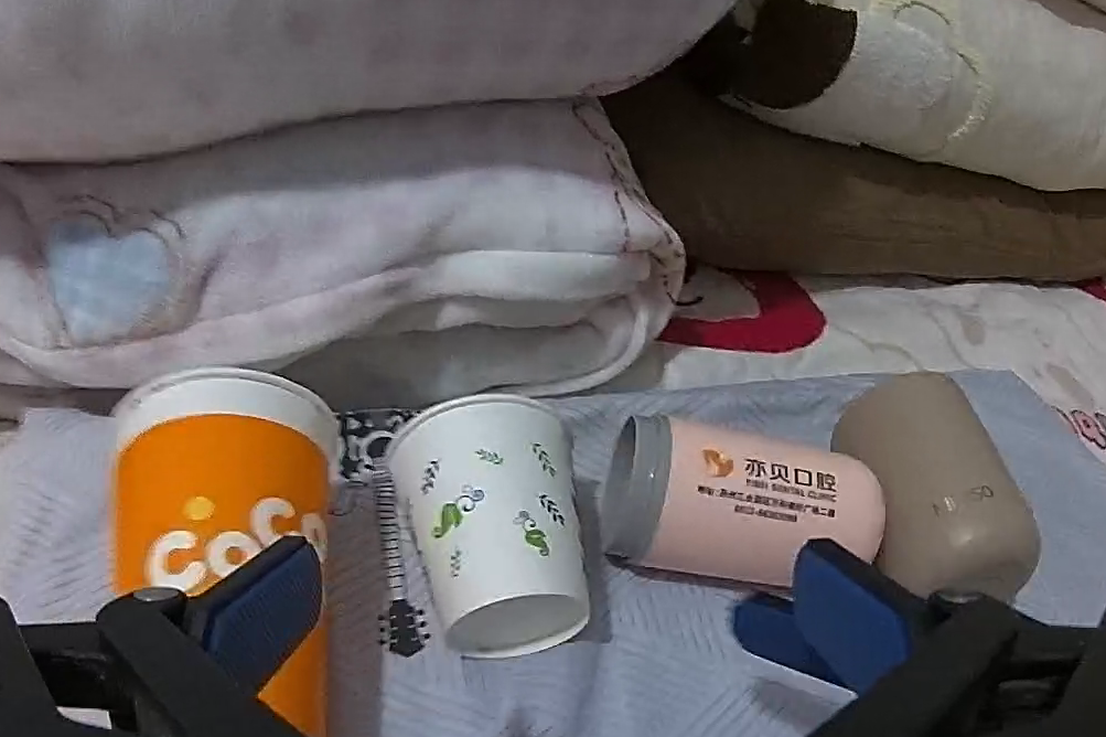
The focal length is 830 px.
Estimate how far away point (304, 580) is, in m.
0.134
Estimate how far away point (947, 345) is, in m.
0.548
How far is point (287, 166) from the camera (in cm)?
31.9
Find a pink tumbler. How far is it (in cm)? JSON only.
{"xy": [750, 503], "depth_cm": 30.4}
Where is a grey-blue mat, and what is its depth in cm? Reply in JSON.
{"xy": [651, 702], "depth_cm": 28.8}
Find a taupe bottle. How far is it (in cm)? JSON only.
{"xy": [948, 503], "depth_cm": 30.8}
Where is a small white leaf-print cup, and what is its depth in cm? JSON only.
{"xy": [502, 525], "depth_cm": 27.1}
